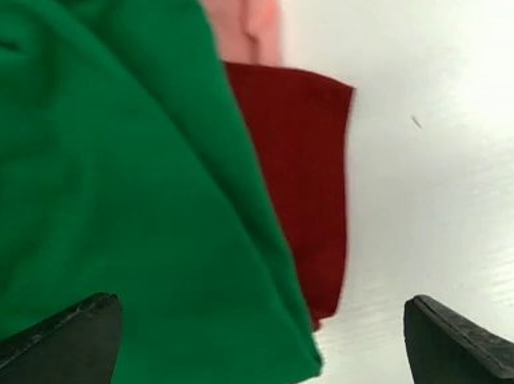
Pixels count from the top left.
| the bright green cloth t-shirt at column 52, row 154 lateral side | left |
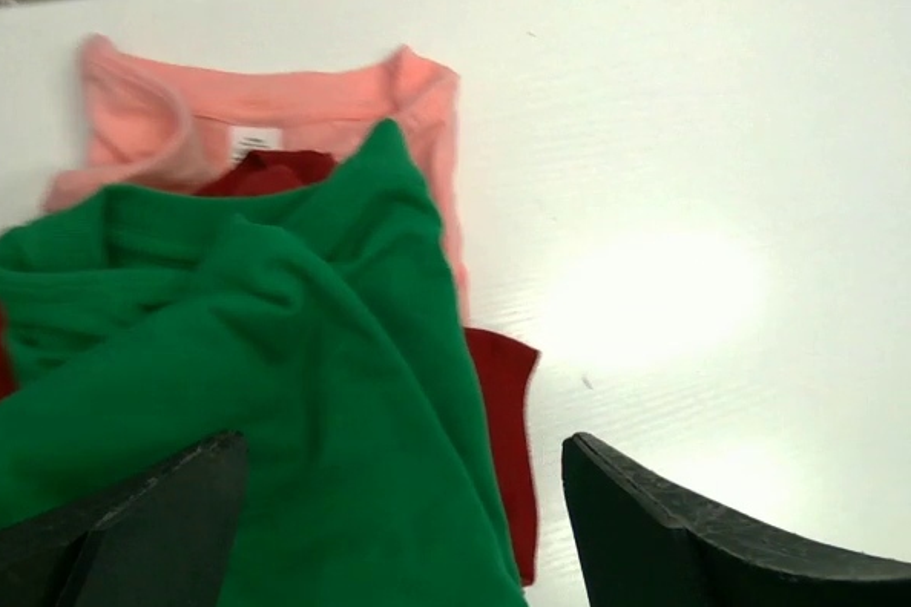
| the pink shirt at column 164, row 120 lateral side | left |
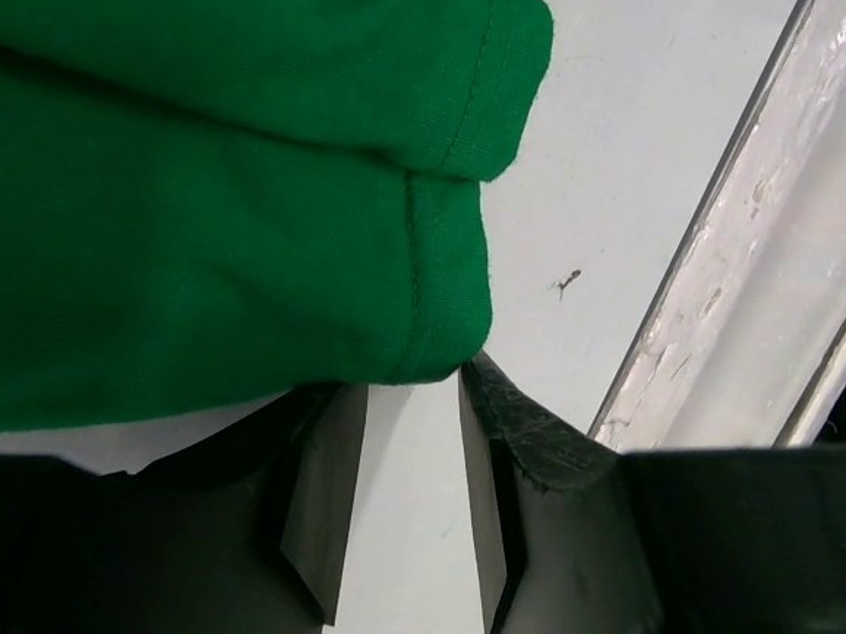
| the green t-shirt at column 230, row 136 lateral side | left |
